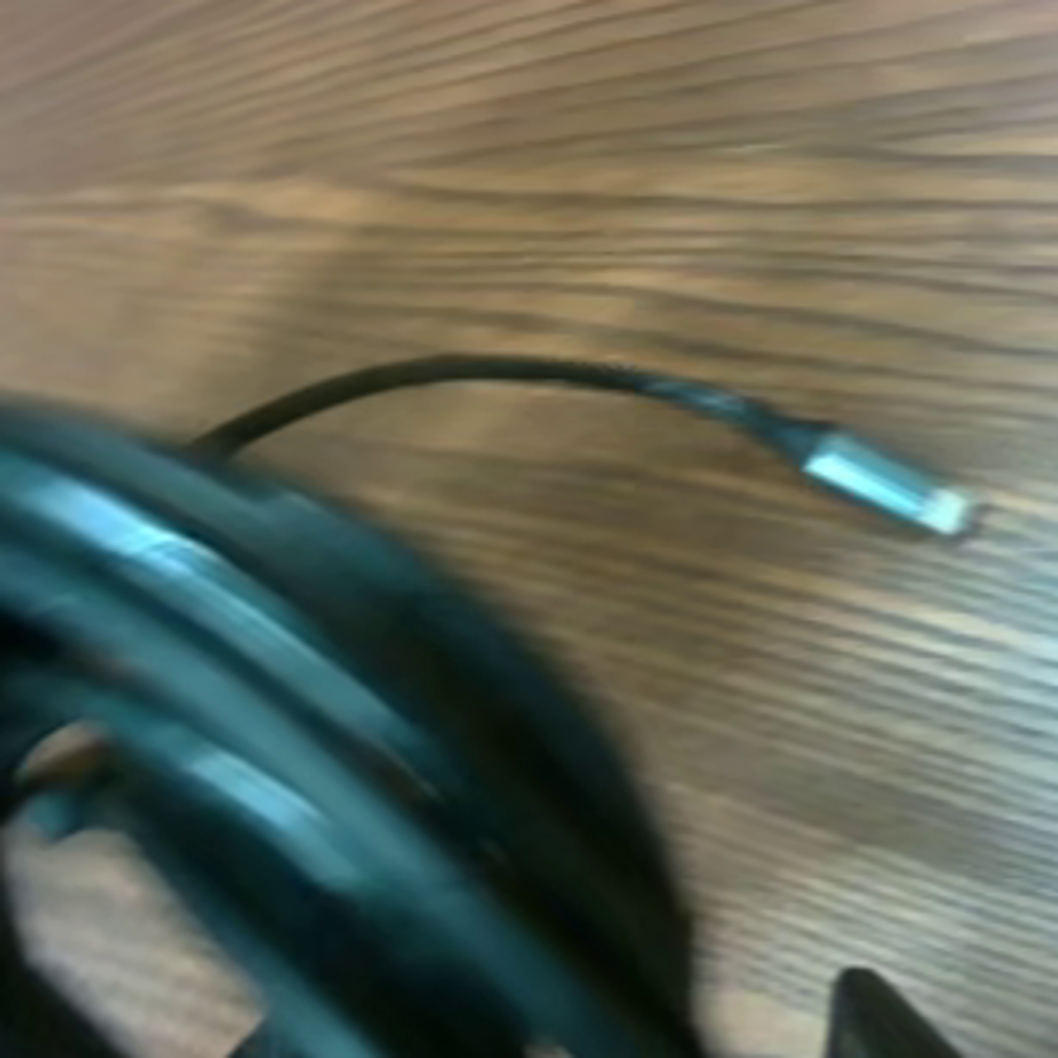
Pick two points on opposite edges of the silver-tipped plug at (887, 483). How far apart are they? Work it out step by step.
True span ≈ 3.4 cm
Edge pixels: (812, 448), (974, 525)
Span in the image = sqrt((974 - 812)^2 + (525 - 448)^2) = 179 px
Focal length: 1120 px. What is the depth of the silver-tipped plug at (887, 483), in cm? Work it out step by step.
Distance = focal length * true span / span in the image = 1120 * 3.4 / 179 = 21.3 cm
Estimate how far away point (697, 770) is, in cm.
21.4
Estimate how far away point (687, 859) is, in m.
0.211
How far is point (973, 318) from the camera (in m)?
0.204
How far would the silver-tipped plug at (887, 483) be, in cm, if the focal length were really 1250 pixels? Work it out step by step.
Distance = focal length * true span / span in the image = 1250 * 3.4 / 179 = 23.7 cm
